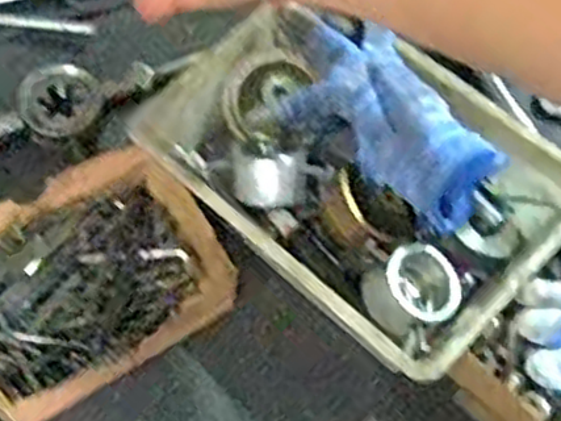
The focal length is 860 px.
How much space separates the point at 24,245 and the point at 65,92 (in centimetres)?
13.1

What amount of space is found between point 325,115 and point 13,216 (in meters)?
0.21

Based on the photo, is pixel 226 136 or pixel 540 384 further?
pixel 226 136

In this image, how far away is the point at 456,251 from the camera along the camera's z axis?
56.4 cm

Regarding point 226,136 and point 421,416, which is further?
point 226,136

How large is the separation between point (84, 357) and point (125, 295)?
0.05 meters

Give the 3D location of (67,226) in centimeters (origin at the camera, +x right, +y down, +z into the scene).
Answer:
(-14.0, 1.1, 55.1)

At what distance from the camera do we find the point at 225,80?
592 millimetres

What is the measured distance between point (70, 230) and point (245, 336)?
0.13 m

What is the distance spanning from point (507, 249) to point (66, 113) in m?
0.31

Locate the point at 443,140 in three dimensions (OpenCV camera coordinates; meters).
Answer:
(0.090, -0.039, 0.503)

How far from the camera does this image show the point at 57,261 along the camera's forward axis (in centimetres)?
54.0

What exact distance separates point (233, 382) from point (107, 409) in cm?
8.0

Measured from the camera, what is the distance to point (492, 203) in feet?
1.90

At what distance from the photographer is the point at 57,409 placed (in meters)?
0.51

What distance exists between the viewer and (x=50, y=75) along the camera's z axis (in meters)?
0.61

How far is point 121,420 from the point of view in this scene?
0.51 metres

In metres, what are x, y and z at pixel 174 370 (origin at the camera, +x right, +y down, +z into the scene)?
(-0.067, 0.100, 0.529)

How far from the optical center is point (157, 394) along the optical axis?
51.9 centimetres

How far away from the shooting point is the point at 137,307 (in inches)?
21.29
